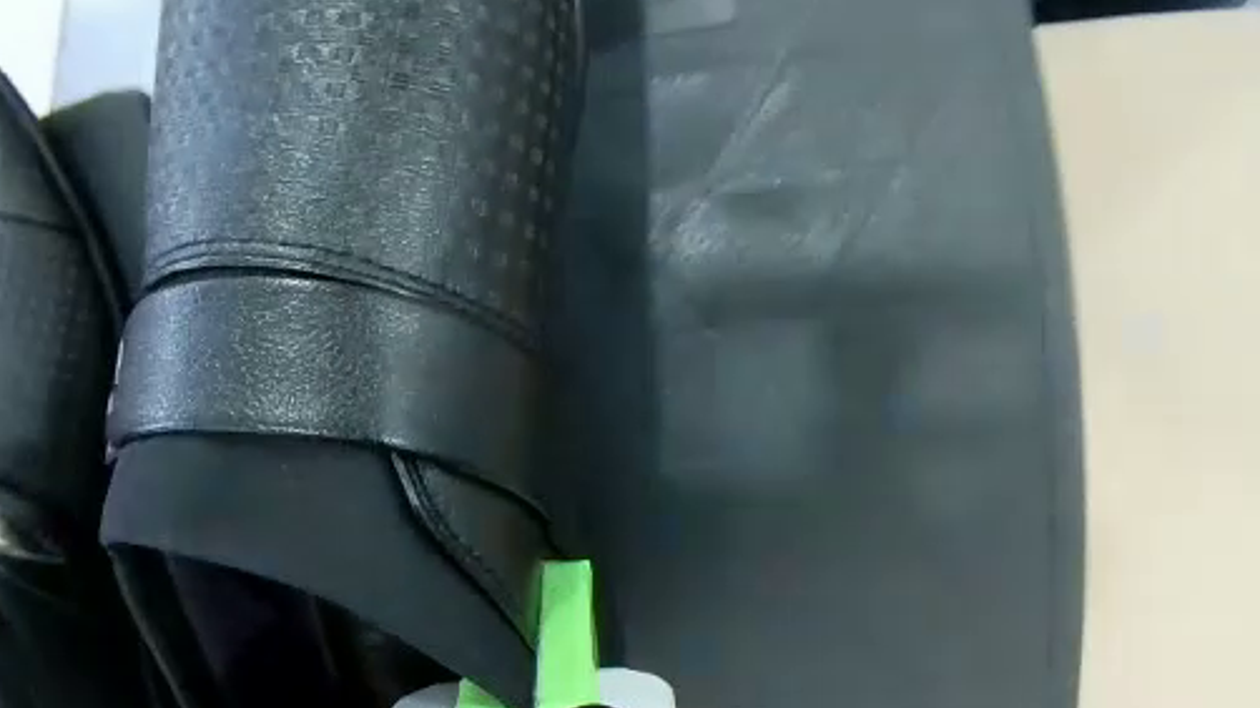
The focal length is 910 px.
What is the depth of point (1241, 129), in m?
0.254
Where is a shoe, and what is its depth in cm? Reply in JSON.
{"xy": [355, 156], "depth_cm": 11.4}
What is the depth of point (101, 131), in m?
0.255
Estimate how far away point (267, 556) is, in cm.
10.3
